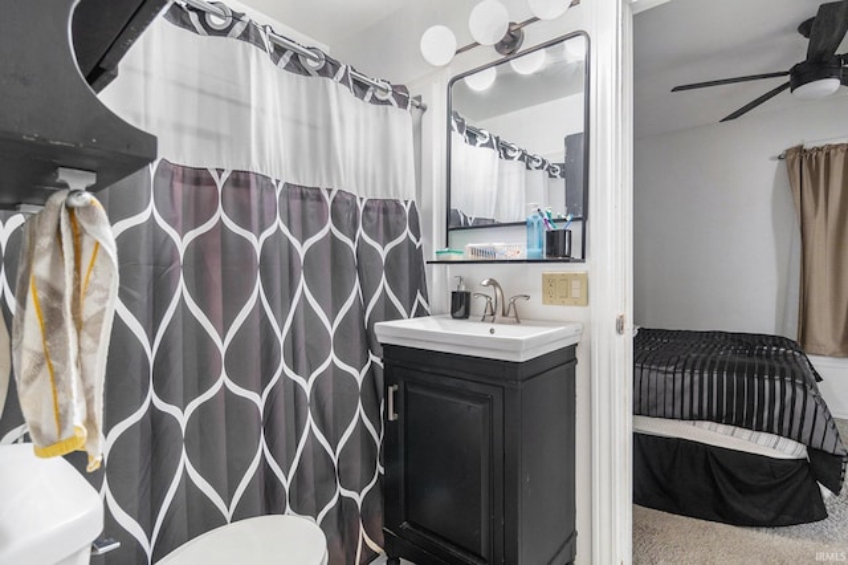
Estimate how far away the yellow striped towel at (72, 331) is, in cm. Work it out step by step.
Endpoints: (76, 192), (51, 458)
Real span ≈ 26.7 cm
Apparent span = √((76 − 51)² + (458 − 192)²) = 267 px
Focal length ≈ 430 px
Distance = focal length × real span / apparent span = 430 × 26.7 / 267 = 43.0 cm
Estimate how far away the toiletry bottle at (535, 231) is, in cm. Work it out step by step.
Endpoints: (536, 203), (536, 259)
Real span ≈ 20.8 cm
Apparent span = 259 − 203 = 56 px
Distance = focal length × real span / apparent span = 430 × 20.8 / 56 = 159.7 cm
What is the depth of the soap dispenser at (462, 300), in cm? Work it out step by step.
Endpoints: (461, 276), (460, 319)
Real span ≈ 18.0 cm
Apparent span = √((461 − 460)² + (319 − 276)²) = 43 px
Distance = focal length × real span / apparent span = 430 × 18.0 / 43 = 180.0 cm
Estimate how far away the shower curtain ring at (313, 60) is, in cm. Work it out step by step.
Endpoints: (297, 54), (326, 61)
Real span ≈ 10.6 cm
Apparent span = √((326 − 297)² + (61 − 54)²) = 30 px
Distance = focal length × real span / apparent span = 430 × 10.6 / 30 = 151.9 cm
